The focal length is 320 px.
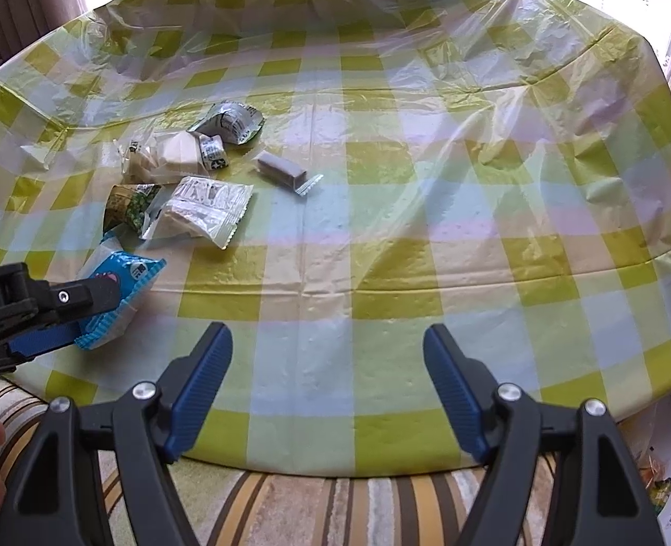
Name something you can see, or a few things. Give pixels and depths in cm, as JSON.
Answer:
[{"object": "glossy yellow-checked plastic tablecloth", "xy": [376, 179], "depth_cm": 24.4}]

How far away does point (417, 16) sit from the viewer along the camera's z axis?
37.9 cm

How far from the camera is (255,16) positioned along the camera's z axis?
0.399 meters

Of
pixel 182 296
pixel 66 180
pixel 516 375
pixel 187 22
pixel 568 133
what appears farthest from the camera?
pixel 187 22

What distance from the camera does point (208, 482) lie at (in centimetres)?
13.2

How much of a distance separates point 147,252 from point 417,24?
491mm

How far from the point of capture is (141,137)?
0.303 m

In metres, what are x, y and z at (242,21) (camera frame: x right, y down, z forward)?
(-0.158, -0.421, 0.402)

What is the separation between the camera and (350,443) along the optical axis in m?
0.151

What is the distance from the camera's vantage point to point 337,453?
148 millimetres

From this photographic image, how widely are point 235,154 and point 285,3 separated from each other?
355 mm

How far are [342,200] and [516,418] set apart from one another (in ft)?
0.643

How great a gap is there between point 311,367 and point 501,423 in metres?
0.120

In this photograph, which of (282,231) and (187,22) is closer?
(282,231)

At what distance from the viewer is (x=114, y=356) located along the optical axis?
17.4 centimetres

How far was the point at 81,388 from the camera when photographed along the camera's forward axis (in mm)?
161

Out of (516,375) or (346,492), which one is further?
(516,375)

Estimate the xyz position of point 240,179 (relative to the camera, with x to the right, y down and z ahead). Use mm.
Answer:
(-80, -77, 251)
